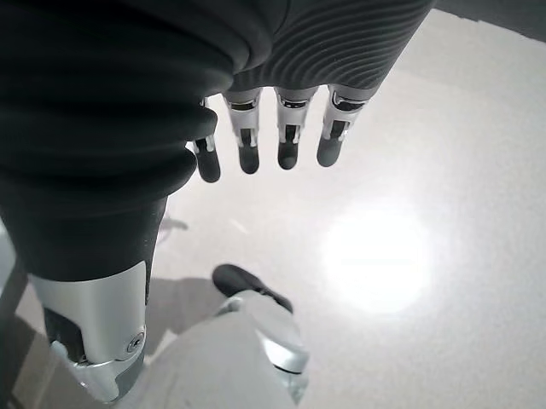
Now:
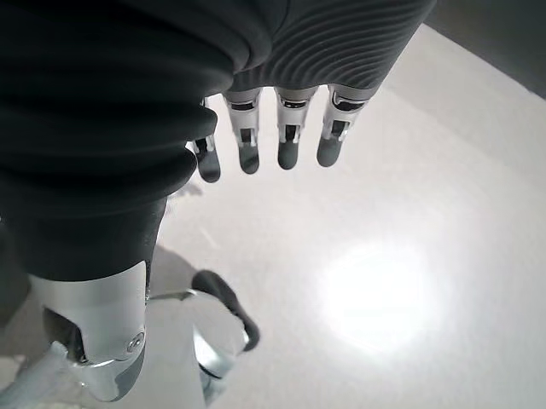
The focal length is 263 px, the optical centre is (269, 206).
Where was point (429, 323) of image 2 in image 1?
[448, 242]
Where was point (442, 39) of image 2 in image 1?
out of view
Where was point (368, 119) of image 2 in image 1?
hidden
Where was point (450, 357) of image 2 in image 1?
[476, 267]
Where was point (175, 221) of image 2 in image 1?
[187, 228]
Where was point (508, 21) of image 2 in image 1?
out of view
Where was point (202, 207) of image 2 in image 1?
[208, 206]
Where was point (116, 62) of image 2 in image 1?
on the gripper
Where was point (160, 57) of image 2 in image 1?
on the gripper
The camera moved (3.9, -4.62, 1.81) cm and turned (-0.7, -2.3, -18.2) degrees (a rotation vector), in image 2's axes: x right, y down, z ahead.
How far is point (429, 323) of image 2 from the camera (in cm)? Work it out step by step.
Match in image 1: (448, 242)
Lens distortion: small
With the camera's turn undone = (448, 242) rotated by (0.7, 2.3, 18.2) degrees = (443, 297)
Shift in y = 297 - 323 = -26 px
Pixels from centre = 297 - 206 = 91 px
Depth = (focal length * move down - pixels from centre * move ahead) / shift = (263 * (-4.62) - 91 * 1.81) / (-26) = (-1215.06 - 164.71) / (-26) = -1379.77 / (-26) = 53.1 cm
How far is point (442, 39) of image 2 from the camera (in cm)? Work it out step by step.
Match in image 1: out of view, so can't triangulate
Depth by eye ≈ 53.4 cm
